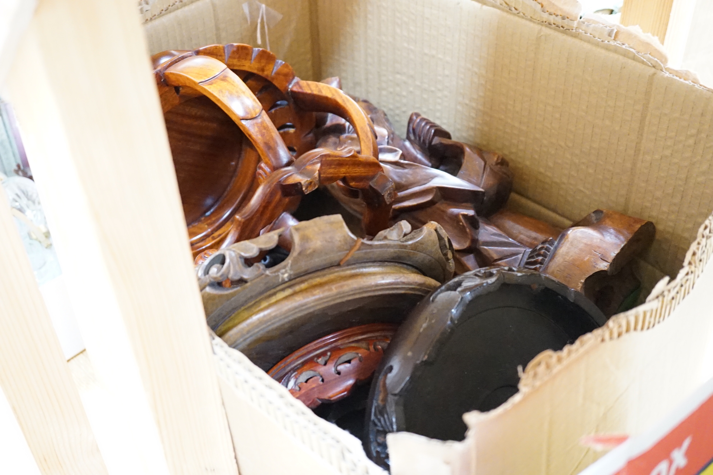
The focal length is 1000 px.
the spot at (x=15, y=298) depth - 59.6 cm.
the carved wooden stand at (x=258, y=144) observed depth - 83.0 cm.
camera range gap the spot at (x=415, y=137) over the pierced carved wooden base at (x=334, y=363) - 30.5 cm.
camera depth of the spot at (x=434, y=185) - 90.7 cm.
